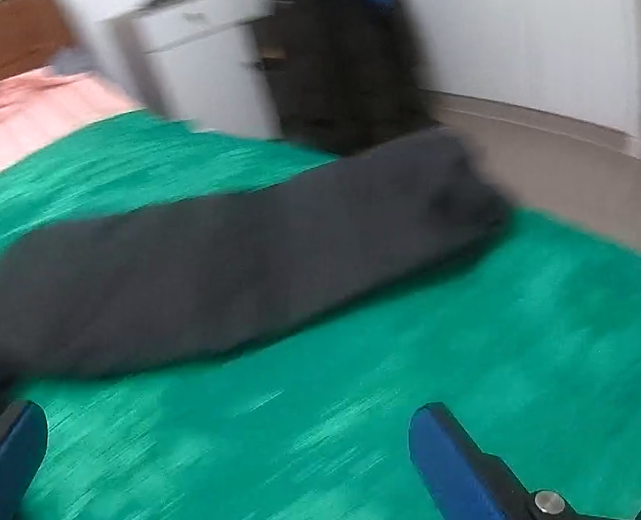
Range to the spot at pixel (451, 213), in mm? 281 millimetres.
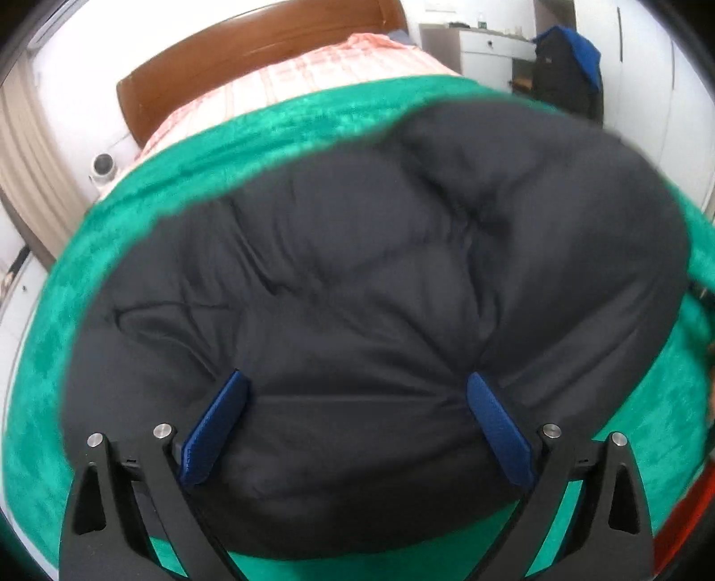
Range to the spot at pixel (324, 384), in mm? 111 millimetres.
